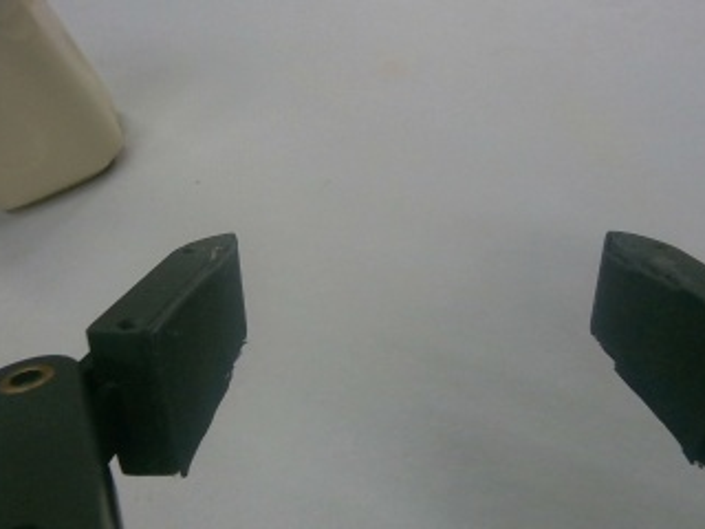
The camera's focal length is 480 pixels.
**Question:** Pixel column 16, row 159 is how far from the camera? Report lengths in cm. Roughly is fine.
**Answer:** Approx. 24 cm

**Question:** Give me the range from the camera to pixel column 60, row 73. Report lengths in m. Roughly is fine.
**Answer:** Approx. 0.23 m

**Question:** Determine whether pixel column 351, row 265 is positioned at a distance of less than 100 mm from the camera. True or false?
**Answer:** False

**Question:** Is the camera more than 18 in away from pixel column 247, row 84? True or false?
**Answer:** False

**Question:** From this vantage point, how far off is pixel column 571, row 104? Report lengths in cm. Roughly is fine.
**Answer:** Approx. 23 cm

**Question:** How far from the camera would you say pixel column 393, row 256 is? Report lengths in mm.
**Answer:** Approx. 198 mm

